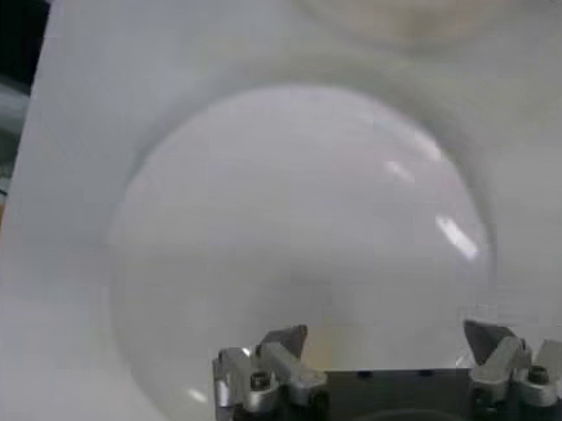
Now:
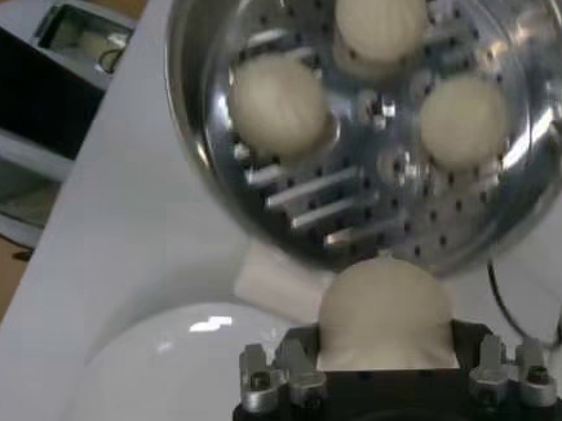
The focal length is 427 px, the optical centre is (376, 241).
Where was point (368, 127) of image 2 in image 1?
out of view
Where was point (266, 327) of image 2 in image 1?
[335, 113]
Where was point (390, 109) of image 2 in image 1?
out of view
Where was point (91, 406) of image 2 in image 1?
[144, 238]
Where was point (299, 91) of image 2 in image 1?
out of view
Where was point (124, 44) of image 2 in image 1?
out of view
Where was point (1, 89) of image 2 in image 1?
out of view
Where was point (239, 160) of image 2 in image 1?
out of view
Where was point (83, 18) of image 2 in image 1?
out of view
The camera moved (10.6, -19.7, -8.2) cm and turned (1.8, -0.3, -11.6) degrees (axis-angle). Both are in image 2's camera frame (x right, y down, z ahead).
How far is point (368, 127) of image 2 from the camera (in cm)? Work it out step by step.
In image 1: out of view, so can't triangulate
Depth ≈ 35.9 cm
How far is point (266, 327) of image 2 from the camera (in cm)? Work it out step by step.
In image 1: (335, 113)
Lens distortion: small
Without the rotation = (335, 113) rotated by (-1.8, 0.3, 11.6) degrees = (363, 122)
Parallax in y = 122 − 327 = -205 px
Pixels from centre = 122 − 241 = -119 px
Depth = (focal length × move down − pixels from centre × move ahead) / parallax = (427 × (-19.7) − (-119) × (-8.2)) / (-205) = (-8411.9 − 975.8) / (-205) = -9387.7 / (-205) = 45.8 cm
